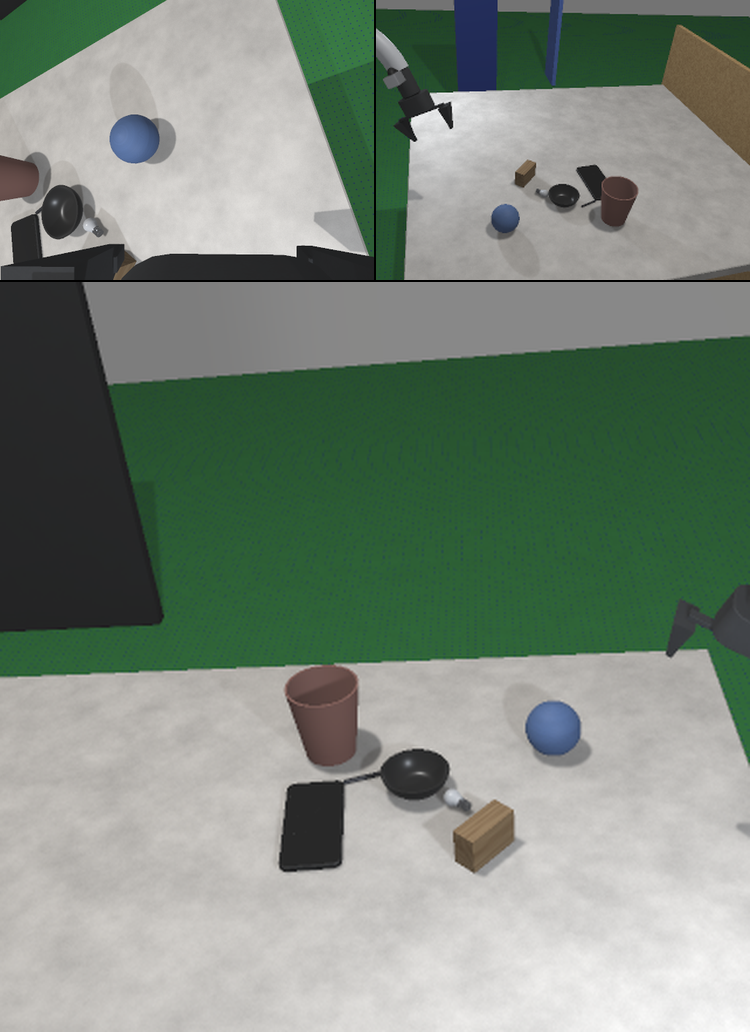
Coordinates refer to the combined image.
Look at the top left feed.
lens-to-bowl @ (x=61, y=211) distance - 0.451 metres
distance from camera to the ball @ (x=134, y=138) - 0.337 metres
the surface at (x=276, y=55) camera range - 0.334 metres
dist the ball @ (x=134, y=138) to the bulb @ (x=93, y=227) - 0.163 metres
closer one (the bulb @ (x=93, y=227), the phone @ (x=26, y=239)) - The bulb
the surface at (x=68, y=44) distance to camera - 1.816 metres
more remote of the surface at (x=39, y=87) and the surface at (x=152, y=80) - The surface at (x=39, y=87)
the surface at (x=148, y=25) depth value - 0.436 metres
